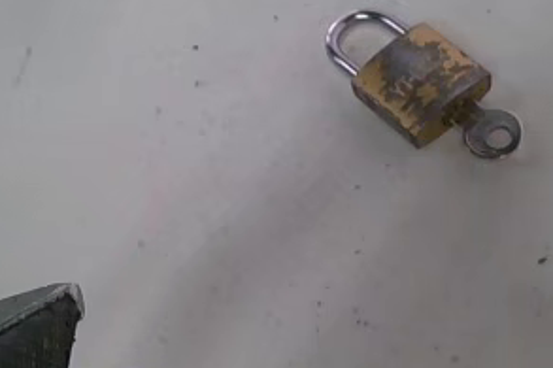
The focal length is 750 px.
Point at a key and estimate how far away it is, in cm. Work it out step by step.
Location: (491, 134)
Edges: (467, 125), (519, 143)
Size in pixels = √((519 - 467)² + (143 - 125)²) = 55 px
Actual size ≈ 1.1 cm
Depth = focal length × actual size / size in pixels = 750 × 1.1 / 55 = 15.0 cm
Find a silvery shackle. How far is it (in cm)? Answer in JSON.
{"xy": [351, 34], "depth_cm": 17.9}
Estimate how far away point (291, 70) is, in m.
0.180
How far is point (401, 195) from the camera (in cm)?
15.7
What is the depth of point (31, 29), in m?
0.214
